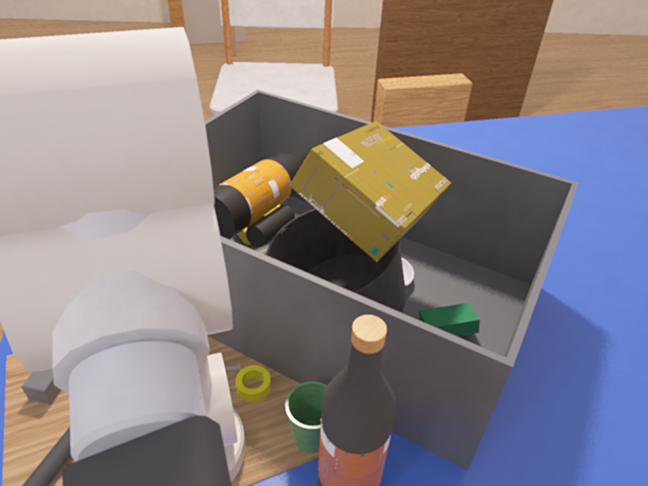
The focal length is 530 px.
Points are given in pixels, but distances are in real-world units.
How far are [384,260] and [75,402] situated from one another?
65.9cm

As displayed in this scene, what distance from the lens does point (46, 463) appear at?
641 millimetres

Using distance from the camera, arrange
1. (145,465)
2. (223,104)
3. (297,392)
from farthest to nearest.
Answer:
(223,104) > (297,392) > (145,465)

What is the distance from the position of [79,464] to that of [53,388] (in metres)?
0.547

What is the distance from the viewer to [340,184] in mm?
664

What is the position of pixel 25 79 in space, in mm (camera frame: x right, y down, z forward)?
(-141, -77, 248)

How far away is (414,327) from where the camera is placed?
580 mm

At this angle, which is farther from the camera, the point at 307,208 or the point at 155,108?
the point at 307,208

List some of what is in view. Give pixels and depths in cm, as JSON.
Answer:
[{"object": "cup", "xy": [307, 414], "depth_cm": 71.2}, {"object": "bottle", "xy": [255, 192], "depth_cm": 78.8}, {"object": "cylinder", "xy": [269, 226], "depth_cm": 80.4}]

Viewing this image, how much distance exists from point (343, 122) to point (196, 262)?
70.9cm

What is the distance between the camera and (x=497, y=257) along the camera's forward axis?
0.949 meters

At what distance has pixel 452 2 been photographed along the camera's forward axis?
2.252 m

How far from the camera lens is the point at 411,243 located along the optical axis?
3.354ft

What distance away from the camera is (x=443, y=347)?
1.886 ft

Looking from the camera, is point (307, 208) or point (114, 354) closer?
point (114, 354)

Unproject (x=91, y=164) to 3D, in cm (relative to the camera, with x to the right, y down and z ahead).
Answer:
(-11.4, -3.8, 25.8)

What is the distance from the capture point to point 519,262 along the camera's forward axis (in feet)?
3.057

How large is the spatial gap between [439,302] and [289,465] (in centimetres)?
38.0
